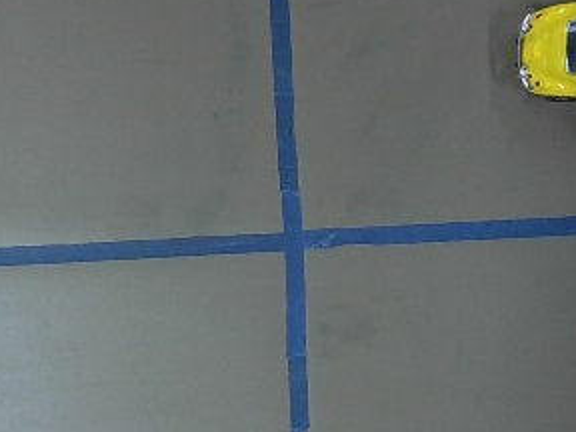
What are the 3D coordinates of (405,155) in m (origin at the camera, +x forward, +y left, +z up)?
(0.490, -0.061, 0.032)

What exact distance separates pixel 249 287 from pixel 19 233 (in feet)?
0.413

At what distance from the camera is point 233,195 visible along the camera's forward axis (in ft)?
1.605

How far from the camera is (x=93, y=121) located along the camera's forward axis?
0.485 metres

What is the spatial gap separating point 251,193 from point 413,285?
0.326 feet

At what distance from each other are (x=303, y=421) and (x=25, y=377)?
15.3cm

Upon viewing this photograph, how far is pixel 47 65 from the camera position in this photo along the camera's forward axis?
1.580 feet

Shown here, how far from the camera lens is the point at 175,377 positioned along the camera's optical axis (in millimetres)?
496

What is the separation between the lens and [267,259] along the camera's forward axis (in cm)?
49.2

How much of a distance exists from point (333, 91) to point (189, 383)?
0.571ft

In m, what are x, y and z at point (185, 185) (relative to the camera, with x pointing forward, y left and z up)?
(0.488, 0.054, 0.016)

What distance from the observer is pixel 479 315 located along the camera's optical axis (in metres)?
0.497

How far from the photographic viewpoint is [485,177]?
1.613ft

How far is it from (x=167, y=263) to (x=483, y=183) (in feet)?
0.566

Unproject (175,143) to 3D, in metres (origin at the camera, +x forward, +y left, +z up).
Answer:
(0.486, 0.059, 0.038)

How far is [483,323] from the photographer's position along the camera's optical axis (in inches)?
19.58

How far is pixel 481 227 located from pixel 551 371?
8.7cm

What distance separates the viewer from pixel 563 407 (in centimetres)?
50.2
